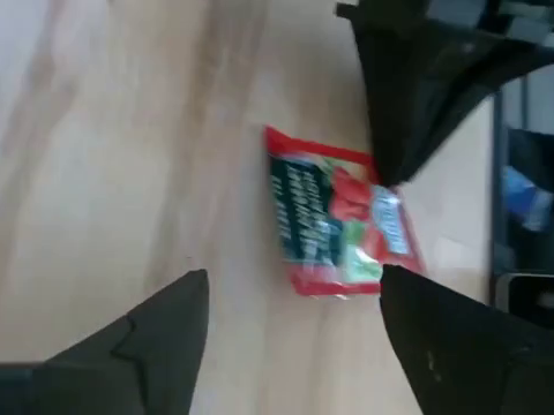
Tell me the distance from the viewpoint to the spot at pixel (459, 149).
0.217 metres
Tell me the distance from the viewpoint to the spot at pixel (39, 353).
0.101 metres
Tell me the distance from the viewpoint to the spot at pixel (6, 161).
0.103 metres
Tell me the distance from the viewpoint to the spot at pixel (317, 334).
0.151 metres
Tell me the distance from the viewpoint to the spot at pixel (284, 39).
0.162 metres
Tell me the distance from the viewpoint to the spot at pixel (381, 355).
0.167 metres
How far is it from the spot at pixel (373, 299) over to the spot at pixel (459, 149)?
0.107 metres
